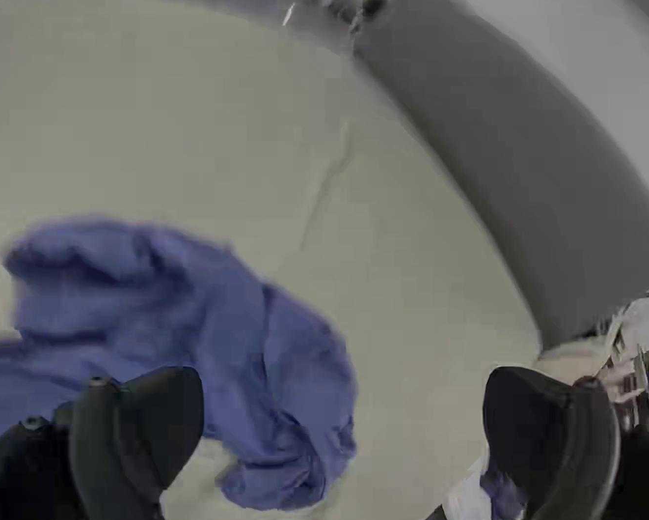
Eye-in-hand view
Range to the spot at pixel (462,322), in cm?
The depth is 49.9 centimeters.

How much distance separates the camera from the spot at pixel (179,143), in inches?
Roughly 14.0 inches from the viewpoint.

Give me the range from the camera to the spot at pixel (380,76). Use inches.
The camera is 39.1 inches from the spot at pixel (380,76).

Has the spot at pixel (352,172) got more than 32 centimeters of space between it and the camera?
yes

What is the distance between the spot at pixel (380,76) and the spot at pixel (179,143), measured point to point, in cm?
It comes to 98.5 centimeters.

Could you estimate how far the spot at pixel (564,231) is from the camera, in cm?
57.7 centimeters, roughly.

